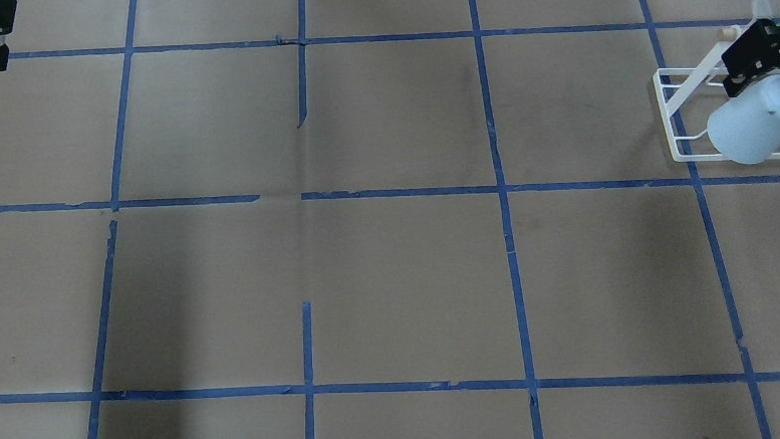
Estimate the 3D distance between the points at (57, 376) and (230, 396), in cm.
20.1
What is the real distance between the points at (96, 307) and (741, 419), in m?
0.724
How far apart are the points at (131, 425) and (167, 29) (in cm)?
54.3
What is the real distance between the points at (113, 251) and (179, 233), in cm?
8.3
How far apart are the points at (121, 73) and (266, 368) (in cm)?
46.2
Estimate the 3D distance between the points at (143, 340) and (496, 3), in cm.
66.3
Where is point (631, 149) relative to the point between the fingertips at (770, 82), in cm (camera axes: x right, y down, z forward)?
-7.1, 5.7, 15.3
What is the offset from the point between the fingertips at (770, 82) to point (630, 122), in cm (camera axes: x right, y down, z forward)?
-6.6, 2.1, 16.6
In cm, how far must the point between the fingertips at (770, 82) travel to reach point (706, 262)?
21.6
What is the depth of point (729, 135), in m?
0.777
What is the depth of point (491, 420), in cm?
76.7
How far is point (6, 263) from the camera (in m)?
0.868
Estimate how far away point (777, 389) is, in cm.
76.0
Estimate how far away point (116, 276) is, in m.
0.854
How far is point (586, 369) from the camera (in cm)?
77.3
